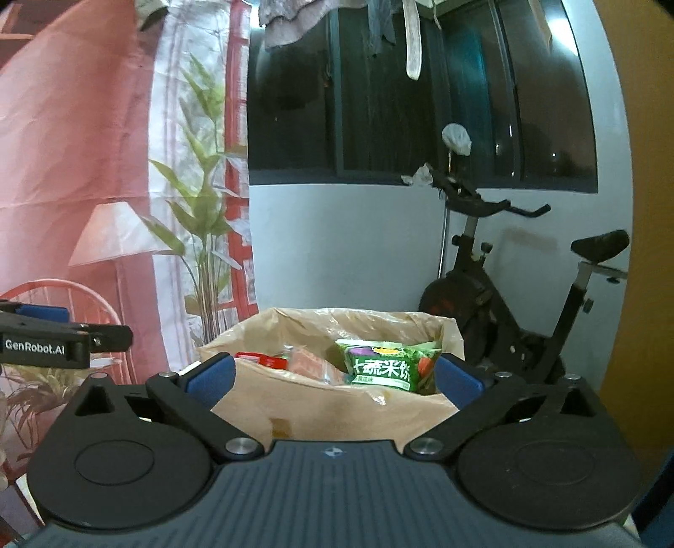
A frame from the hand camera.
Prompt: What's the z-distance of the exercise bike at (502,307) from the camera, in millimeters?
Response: 1182 mm

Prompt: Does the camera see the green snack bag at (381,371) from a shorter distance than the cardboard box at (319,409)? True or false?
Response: false

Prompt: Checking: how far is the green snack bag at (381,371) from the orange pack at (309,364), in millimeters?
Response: 90 mm

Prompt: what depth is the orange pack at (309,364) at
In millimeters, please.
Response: 386 mm

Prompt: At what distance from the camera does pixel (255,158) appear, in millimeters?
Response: 1366 mm

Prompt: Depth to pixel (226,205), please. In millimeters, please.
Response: 868 mm

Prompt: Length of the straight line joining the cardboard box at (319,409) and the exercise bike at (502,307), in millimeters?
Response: 1145 mm

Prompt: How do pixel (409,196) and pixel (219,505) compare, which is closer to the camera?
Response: pixel (219,505)

